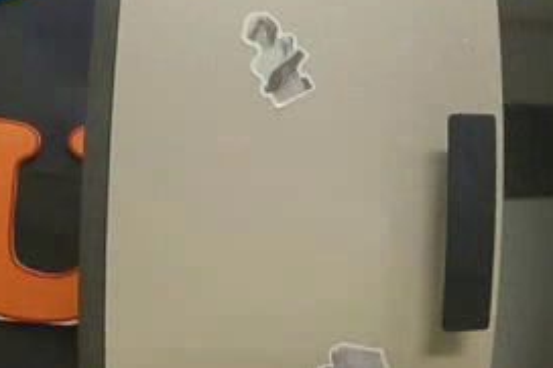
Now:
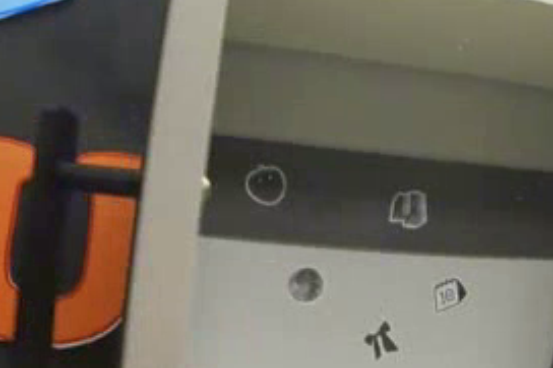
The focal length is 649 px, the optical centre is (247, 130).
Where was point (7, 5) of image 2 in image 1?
out of view
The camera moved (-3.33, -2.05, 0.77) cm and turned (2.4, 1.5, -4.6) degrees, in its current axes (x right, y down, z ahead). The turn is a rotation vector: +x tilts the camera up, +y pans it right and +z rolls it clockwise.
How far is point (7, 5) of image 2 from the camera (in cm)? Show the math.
In image 1: out of view, so can't triangulate
Estimated depth ≈ 83.0 cm
